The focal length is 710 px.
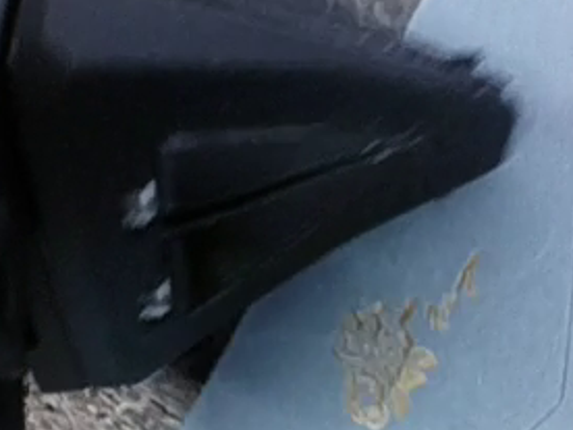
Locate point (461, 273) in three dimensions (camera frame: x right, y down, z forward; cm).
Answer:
(3.0, 1.0, 11.8)

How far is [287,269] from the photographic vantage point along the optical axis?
0.116 metres

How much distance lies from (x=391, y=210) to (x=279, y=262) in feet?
0.069

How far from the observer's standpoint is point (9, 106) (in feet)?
0.230

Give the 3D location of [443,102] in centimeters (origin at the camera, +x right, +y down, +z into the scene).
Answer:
(2.3, -1.7, 10.5)

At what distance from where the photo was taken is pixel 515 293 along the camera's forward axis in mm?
112

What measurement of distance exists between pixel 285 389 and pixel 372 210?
3.6 cm

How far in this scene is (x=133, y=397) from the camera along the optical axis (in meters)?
0.140

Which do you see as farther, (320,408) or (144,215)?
(320,408)

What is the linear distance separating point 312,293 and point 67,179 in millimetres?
61

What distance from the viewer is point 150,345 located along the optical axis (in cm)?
10.9

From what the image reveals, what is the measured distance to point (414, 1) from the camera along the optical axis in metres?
0.144

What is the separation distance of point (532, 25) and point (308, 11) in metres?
0.052

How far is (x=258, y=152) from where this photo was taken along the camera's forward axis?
109 mm

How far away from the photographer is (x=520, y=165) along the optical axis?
12.0 centimetres

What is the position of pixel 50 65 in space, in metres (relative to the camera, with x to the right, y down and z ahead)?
(-0.024, -0.015, 0.070)

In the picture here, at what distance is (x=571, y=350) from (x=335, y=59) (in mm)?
58

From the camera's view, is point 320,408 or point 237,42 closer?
point 237,42

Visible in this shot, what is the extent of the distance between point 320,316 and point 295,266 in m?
0.015

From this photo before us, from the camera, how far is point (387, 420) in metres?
0.115
